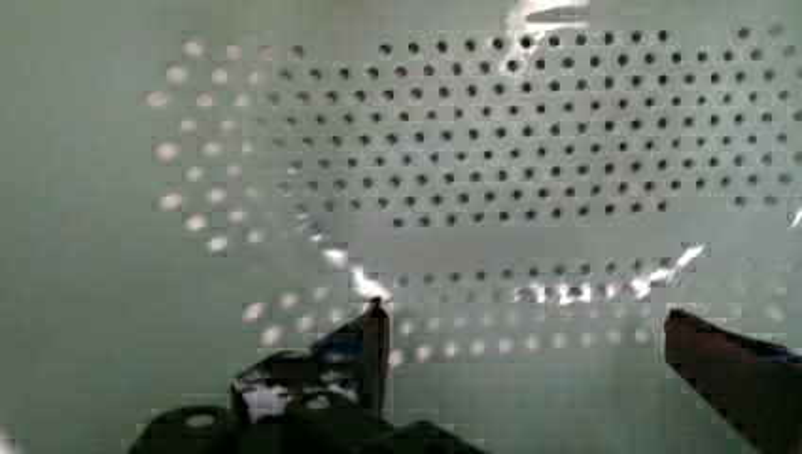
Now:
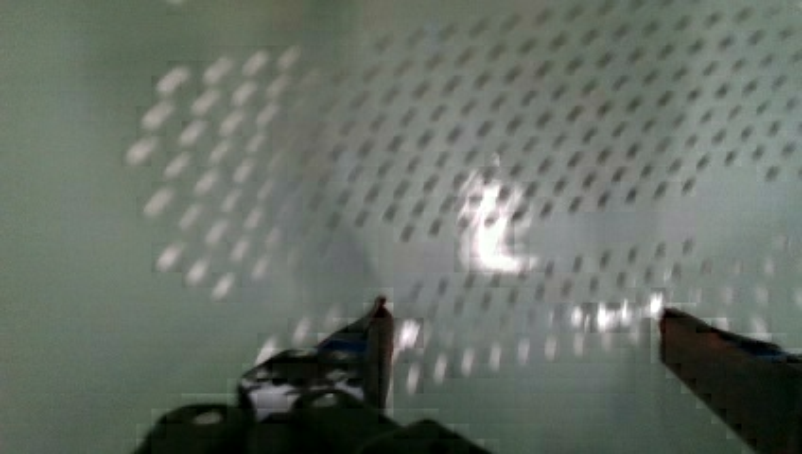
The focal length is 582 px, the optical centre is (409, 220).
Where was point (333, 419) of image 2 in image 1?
on the gripper
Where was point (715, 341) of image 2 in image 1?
on the gripper
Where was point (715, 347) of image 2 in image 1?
on the gripper
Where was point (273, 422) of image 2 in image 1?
on the gripper
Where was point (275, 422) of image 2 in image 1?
on the gripper
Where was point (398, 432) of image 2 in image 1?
on the gripper
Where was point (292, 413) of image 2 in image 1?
on the gripper
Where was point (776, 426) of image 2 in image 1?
on the gripper
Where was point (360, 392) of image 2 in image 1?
on the gripper
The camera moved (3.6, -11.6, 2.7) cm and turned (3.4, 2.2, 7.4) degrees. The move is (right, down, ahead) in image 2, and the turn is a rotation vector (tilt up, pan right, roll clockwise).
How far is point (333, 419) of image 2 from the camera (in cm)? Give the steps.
Match in image 1: it moves with the camera, so can't triangulate
Estimated depth ≈ 9.8 cm
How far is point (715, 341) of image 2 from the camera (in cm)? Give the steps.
Match in image 1: it moves with the camera, so can't triangulate
Estimated depth ≈ 14.4 cm
